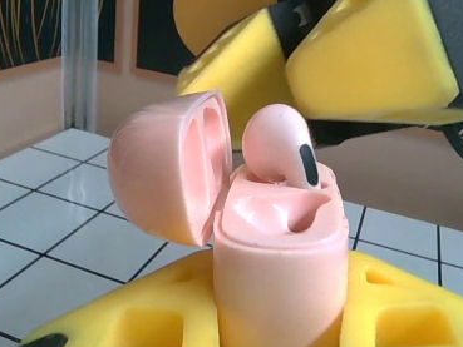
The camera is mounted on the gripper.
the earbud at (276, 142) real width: 13 mm
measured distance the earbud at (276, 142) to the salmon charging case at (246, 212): 16 mm
